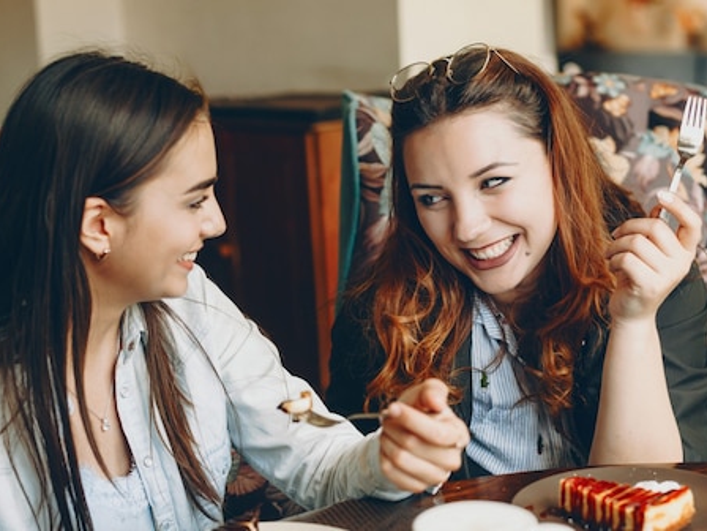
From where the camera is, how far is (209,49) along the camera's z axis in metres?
4.04

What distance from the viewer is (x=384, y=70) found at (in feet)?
10.8

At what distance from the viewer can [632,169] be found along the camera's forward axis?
6.81ft

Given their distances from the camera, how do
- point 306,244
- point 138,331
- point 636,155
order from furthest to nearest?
1. point 306,244
2. point 636,155
3. point 138,331

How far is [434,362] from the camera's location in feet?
5.73

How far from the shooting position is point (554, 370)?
165cm

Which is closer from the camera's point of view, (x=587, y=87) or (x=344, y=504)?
(x=344, y=504)

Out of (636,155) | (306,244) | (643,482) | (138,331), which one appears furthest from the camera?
(306,244)

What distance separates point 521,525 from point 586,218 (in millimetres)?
679

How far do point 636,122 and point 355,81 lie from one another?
4.57 feet

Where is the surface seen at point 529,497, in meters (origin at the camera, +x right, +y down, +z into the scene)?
(0.18, 0.24, 1.24)

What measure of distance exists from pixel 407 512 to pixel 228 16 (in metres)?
2.88

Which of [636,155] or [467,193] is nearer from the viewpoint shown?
[467,193]

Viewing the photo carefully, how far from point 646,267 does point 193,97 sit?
1.96 feet

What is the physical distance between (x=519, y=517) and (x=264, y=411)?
52 cm

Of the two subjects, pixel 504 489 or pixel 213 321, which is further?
pixel 213 321

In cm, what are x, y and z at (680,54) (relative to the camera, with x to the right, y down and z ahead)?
(80, -51, 290)

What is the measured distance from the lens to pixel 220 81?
403 centimetres

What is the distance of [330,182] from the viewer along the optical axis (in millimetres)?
3090

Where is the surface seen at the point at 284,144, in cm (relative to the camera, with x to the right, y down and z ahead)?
(-18, -32, 312)

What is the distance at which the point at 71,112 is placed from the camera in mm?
1324

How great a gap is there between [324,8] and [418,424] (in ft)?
8.07

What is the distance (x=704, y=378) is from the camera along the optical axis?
1698 millimetres
